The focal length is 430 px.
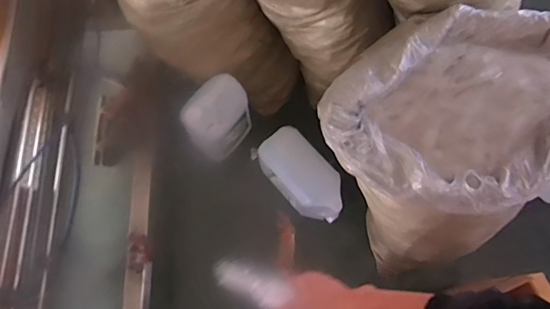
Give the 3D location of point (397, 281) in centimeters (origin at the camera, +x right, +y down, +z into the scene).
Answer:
(37.6, 38.8, 132.8)

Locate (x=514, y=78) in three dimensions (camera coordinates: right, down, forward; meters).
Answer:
(0.667, -0.211, 1.205)

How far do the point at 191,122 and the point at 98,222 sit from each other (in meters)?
0.62

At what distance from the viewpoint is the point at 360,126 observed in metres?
1.04

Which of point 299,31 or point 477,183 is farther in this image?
point 299,31

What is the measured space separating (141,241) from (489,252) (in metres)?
1.15

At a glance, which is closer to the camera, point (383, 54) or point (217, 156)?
point (383, 54)

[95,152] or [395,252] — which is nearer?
[395,252]

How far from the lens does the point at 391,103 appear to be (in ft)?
4.07

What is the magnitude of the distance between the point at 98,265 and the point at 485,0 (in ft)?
5.04

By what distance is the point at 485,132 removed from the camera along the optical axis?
3.971 feet

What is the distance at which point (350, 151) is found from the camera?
105.0 centimetres

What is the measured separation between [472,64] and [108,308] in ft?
4.87

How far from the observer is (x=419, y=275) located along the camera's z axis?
1309mm

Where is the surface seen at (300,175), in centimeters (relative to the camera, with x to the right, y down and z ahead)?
(8.7, 7.3, 148.7)

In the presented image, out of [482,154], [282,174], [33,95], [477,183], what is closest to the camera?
[477,183]

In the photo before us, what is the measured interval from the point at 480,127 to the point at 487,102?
0.238 feet

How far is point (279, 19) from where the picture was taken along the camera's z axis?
4.293 feet

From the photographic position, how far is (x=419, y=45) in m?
1.05

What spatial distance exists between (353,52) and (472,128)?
0.41 metres

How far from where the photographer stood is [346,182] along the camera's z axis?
1579mm

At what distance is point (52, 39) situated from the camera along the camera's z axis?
4.499 feet

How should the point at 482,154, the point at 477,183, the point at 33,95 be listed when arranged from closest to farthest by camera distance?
1. the point at 477,183
2. the point at 482,154
3. the point at 33,95
